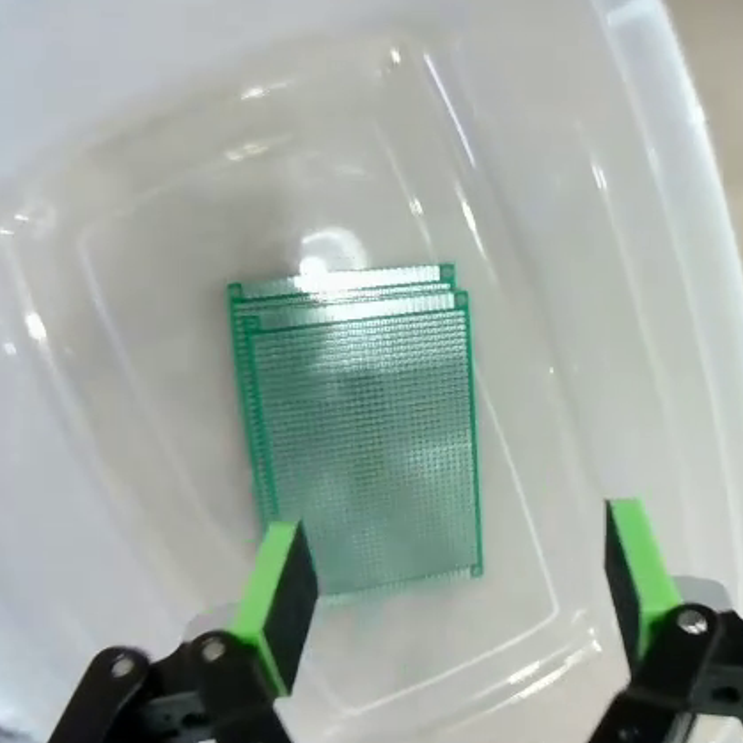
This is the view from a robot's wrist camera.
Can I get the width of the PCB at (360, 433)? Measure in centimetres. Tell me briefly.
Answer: Close to 8.7 cm.
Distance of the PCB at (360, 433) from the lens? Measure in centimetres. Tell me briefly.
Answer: The PCB at (360, 433) sits about 23.6 cm away.
